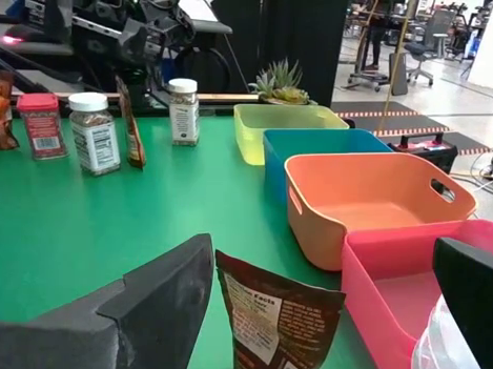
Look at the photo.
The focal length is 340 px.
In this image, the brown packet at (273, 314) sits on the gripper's left.
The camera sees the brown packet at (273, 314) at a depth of 17.6 centimetres.
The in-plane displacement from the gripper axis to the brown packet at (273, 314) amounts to 2.2 centimetres left and 6.6 centimetres down.
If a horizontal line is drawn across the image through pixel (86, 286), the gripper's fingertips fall above it.
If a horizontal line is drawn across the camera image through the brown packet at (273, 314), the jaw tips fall above it.
